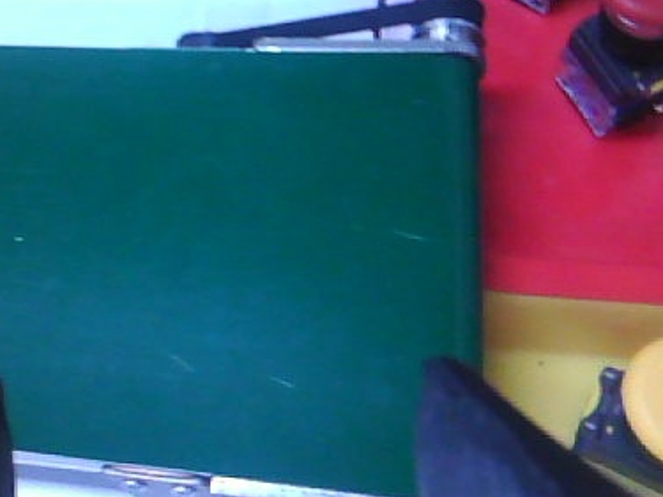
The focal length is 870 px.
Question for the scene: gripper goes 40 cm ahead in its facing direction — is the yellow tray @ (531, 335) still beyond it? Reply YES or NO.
NO
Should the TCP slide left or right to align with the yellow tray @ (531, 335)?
right
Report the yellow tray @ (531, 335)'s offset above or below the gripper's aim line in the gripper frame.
down by 8.9 cm
